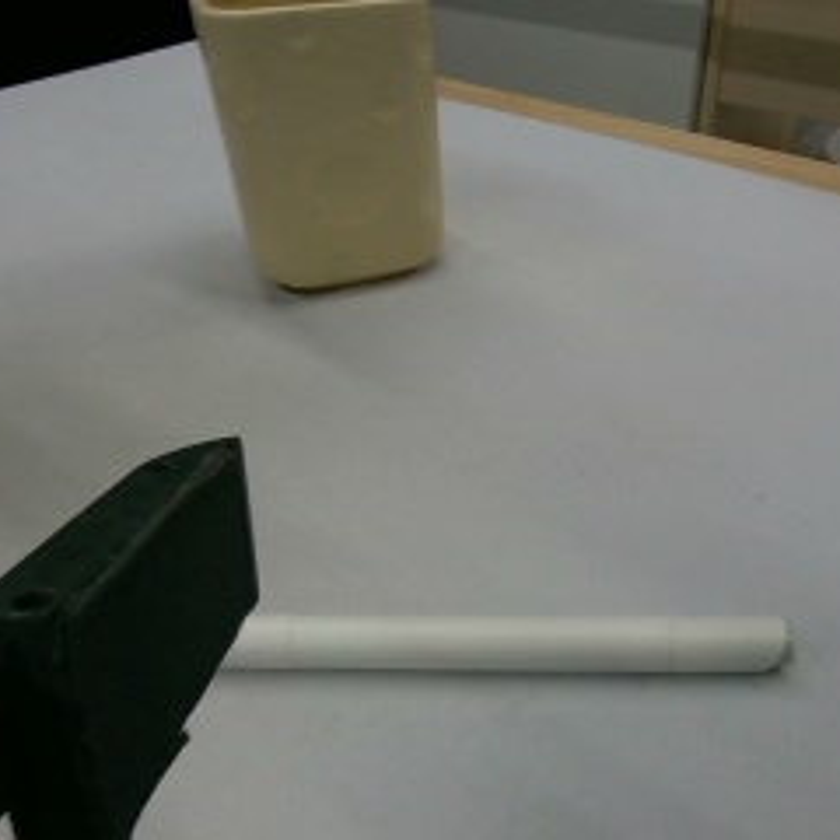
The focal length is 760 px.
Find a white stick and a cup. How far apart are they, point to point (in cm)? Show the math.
White stick: at (285, 642), depth ≈ 18.3 cm
Cup: at (316, 61), depth ≈ 26.2 cm
Gap across the image ≈ 17.8 cm
Depth gap = 26.2 - 18.3 = 7.9 cm
Straight-line distance = √(gap across the image² + depth gap²) = √(17.8² + 7.9²) = 19.5 cm
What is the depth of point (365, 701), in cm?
17.7
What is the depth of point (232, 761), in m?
0.166
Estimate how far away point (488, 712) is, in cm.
17.4
